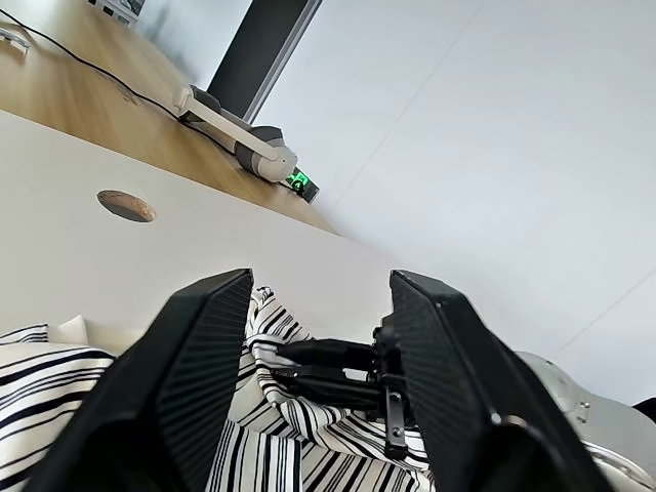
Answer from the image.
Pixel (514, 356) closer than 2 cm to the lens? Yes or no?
no

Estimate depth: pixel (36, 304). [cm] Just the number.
17.2

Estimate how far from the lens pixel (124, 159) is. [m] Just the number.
0.366

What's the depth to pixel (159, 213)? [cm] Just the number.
32.2

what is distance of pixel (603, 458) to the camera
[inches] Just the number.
7.2

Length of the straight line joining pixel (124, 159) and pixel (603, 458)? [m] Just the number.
0.506

